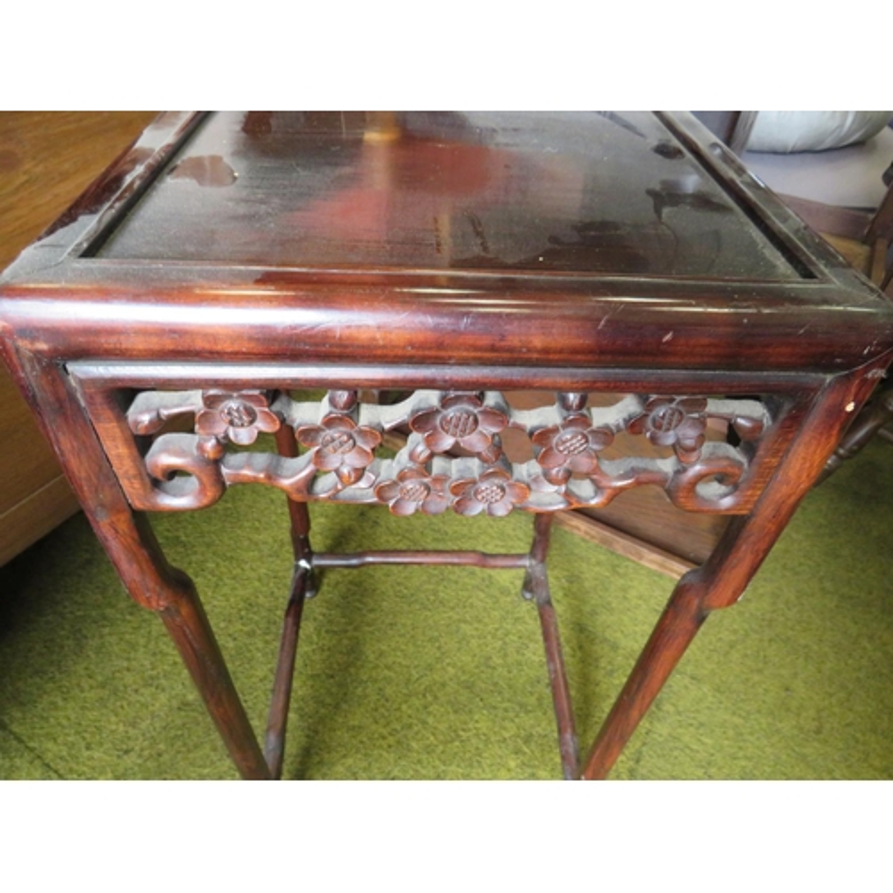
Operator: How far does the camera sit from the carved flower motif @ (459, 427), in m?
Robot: Close to 0.463 m.
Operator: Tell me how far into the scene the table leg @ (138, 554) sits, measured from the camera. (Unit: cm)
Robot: Roughly 50.3 cm from the viewpoint.
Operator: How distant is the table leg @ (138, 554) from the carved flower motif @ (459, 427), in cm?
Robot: Close to 18.1 cm.
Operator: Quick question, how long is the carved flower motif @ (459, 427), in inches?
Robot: Best guess, 1.7 in.
